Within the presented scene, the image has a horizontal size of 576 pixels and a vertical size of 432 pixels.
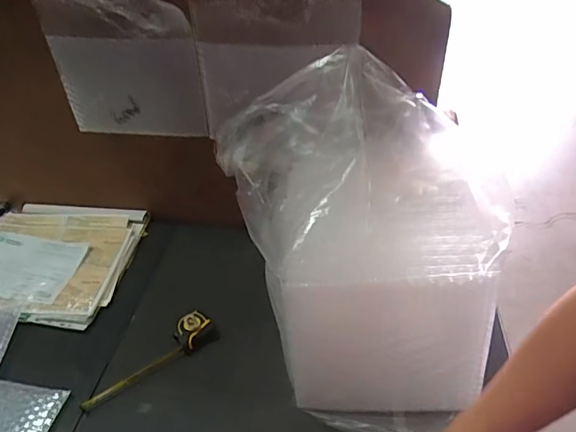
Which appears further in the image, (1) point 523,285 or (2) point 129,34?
(1) point 523,285

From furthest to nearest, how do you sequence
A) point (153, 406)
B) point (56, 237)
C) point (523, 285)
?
point (523, 285)
point (56, 237)
point (153, 406)

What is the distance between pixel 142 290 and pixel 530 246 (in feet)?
4.78

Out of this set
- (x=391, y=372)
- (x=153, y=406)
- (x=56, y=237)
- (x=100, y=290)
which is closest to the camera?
(x=391, y=372)

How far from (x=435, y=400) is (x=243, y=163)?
445mm

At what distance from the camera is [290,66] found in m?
0.73

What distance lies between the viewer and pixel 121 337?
30.35 inches

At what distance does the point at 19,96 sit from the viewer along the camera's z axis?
2.708 ft

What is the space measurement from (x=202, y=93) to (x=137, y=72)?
0.11 meters

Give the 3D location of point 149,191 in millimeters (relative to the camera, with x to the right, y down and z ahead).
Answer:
(-288, -50, 951)

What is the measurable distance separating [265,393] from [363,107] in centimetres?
44.3

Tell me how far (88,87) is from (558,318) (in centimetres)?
75.6

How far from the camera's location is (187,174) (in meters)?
0.90

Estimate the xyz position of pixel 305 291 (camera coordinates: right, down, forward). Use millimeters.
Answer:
(21, 89, 538)

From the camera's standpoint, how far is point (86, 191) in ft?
3.18

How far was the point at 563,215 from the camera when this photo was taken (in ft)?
6.11

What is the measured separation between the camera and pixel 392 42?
2.800 ft

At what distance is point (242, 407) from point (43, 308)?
40.8cm

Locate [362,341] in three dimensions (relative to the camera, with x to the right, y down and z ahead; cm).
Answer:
(9.4, 15.8, 57.5)

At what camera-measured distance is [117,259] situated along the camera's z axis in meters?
0.87

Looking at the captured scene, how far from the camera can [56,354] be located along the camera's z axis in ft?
2.39

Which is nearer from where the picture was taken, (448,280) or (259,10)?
(448,280)
